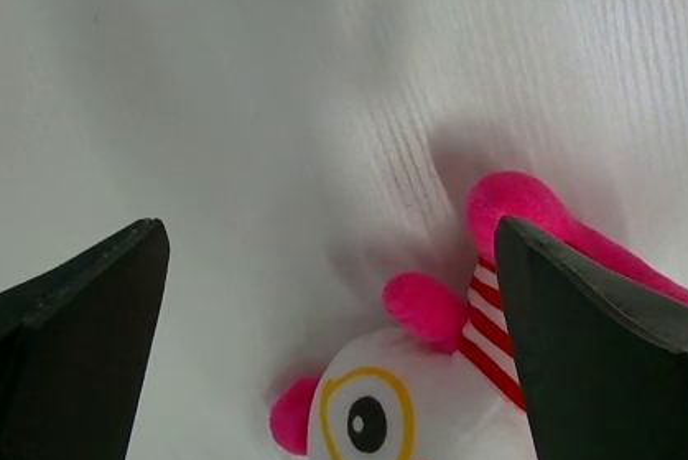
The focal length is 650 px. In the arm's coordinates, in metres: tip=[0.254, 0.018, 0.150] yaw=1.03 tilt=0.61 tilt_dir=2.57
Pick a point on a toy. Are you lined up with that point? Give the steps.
Toy: pixel (412, 436)
Spot straight below the gripper: (327, 117)
Gap right in the picture ≈ 0.031 m
Gap up in the picture ≈ -0.112 m
Picture right, in the arm's axes = (cos(yaw), sin(yaw)) = (cos(1.03), sin(1.03)) = (0.515, 0.857)
Picture up, in the arm's axes = (-sin(yaw), cos(yaw)) = (-0.857, 0.515)
Move = gap right * picture right + gap up * picture up = 0.031 * (0.515, 0.857) + (-0.112) * (-0.857, 0.515) = (0.112, -0.031) m
Goal = tip + move = (0.254, 0.018) + (0.112, -0.031) = (0.366, -0.013) m
Distance to move = sqrt(0.112^2 + (-0.031)^2) = 0.116 m
Lined up (within 0.02 m)? 0.116 >= 0.02, so no
